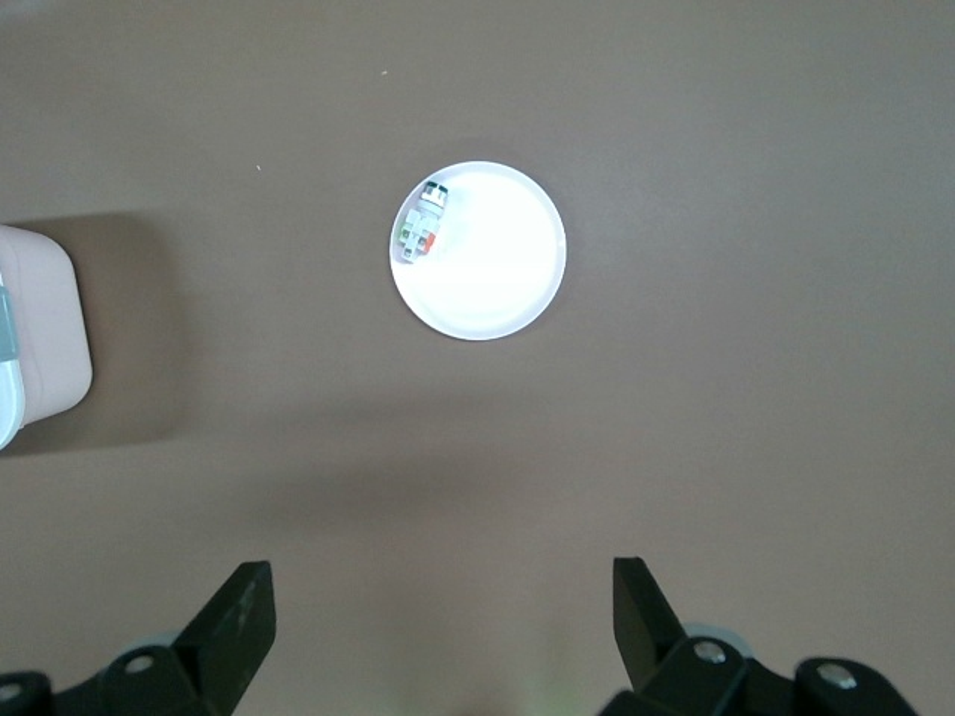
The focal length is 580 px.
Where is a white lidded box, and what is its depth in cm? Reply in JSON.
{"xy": [30, 336], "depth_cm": 54.0}
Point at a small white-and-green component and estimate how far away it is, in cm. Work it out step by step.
Position in the image: (424, 225)
Endpoints: (406, 260), (437, 182)
Apparent size = √((437 − 406)² + (260 − 182)²) = 84 px
True size ≈ 8.4 cm
Distance = focal length × true size / apparent size = 580 × 8.4 / 84 = 58.0 cm
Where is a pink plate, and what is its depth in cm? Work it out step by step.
Position in the image: (491, 267)
Endpoints: (478, 161), (478, 340)
Apparent size = 340 − 161 = 179 px
True size ≈ 18.7 cm
Distance = focal length × true size / apparent size = 580 × 18.7 / 179 = 60.6 cm
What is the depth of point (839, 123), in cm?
59.2
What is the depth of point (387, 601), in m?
0.67
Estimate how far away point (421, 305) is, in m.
0.62
